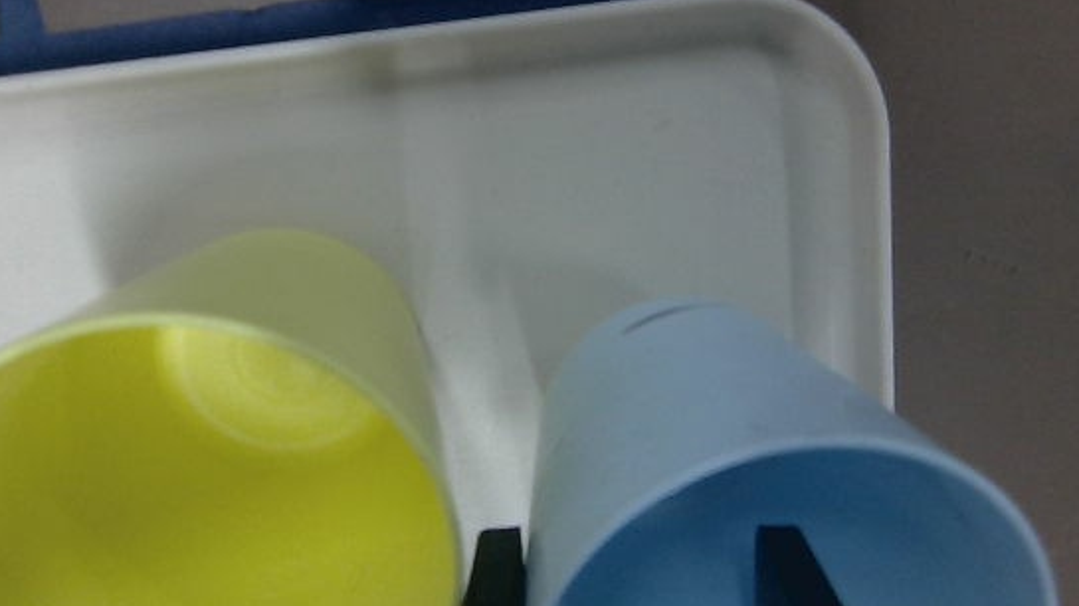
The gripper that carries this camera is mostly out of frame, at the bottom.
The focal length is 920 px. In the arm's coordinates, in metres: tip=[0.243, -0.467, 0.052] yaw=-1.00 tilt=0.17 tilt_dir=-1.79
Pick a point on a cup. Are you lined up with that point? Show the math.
Cup: at (691, 434)
Spot straight below the gripper: (590, 432)
Offset right in the image ≈ 0.006 m
Offset up in the image ≈ 0.033 m
Image right, in the arm's axes = (cos(yaw), sin(yaw)) = (cos(-1.00), sin(-1.00)) = (0.540, -0.841)
Image up, in the arm's axes = (-sin(yaw), cos(yaw)) = (0.841, 0.540)
Move = offset right × image right + offset up × image up = 0.006 × (0.540, -0.841) + 0.033 × (0.841, 0.540) = (0.031, 0.013) m
Goal = tip + move = (0.243, -0.467) + (0.031, 0.013) = (0.274, -0.454) m
Distance to move = √(0.031² + 0.013²) = 0.034 m
Lined up (within 0.02 m)? 0.034 ≥ 0.02, so no
